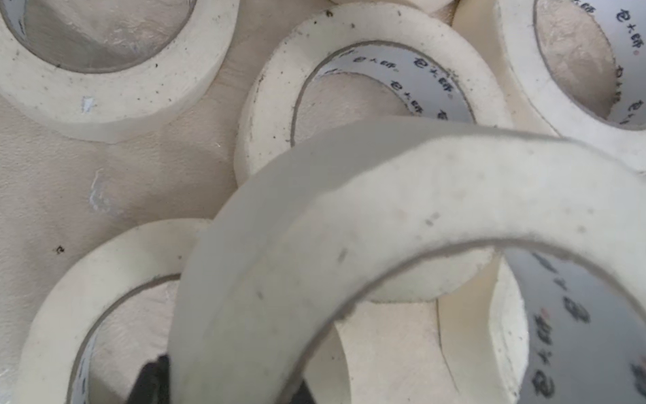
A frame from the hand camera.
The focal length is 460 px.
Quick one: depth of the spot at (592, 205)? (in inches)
3.5 in

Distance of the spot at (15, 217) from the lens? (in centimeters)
17.5 cm

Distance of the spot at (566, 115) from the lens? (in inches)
8.6 in

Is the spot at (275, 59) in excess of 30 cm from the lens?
no

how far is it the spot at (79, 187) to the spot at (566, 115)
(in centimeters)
21.3 cm

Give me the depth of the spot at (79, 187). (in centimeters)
18.4 cm

